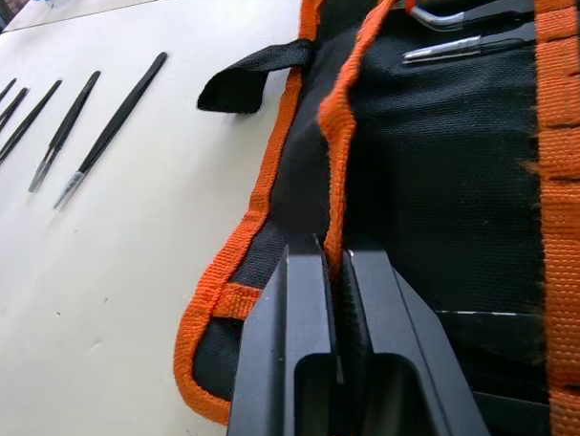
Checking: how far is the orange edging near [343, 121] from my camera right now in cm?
10.7
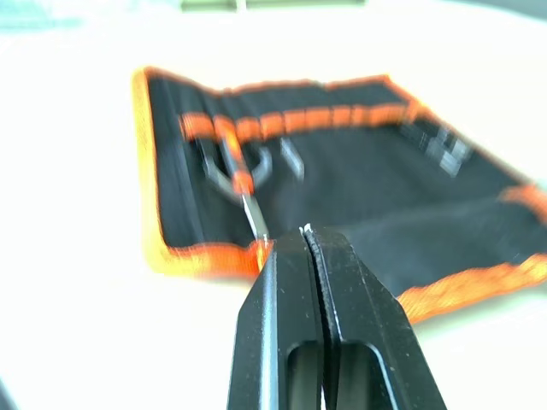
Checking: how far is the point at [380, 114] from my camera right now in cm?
24.3
